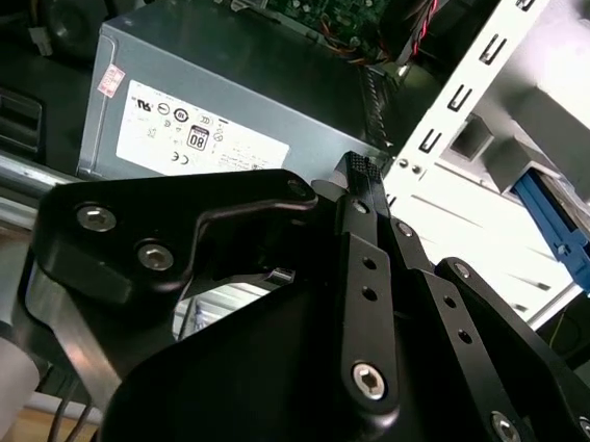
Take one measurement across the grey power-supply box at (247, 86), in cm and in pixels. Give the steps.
Physical span ≈ 15.9 cm
Edge pixels: (91, 85), (366, 87)
Apparent span = √((366 − 91)² + (87 − 85)²) = 275 px
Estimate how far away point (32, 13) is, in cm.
29.3
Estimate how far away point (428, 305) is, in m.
0.093
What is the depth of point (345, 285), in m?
0.083
